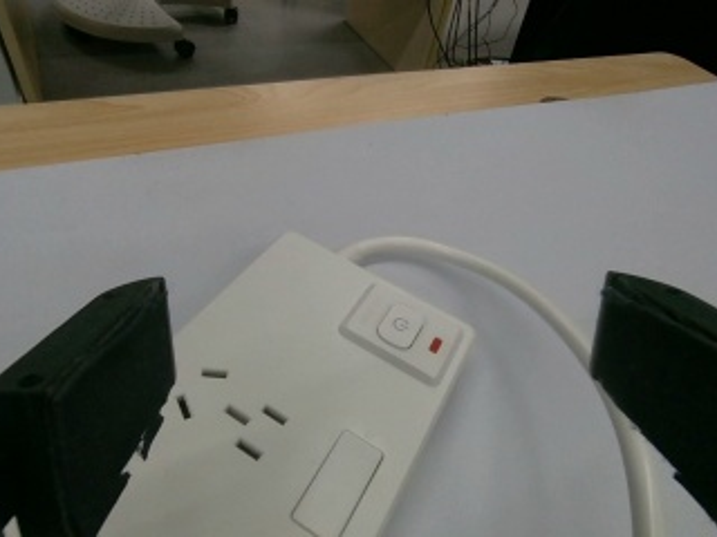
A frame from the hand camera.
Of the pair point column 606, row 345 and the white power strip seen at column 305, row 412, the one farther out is the white power strip seen at column 305, row 412.
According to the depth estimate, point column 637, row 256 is 270 millimeters from the camera.
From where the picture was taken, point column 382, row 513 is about 133 millimeters away.
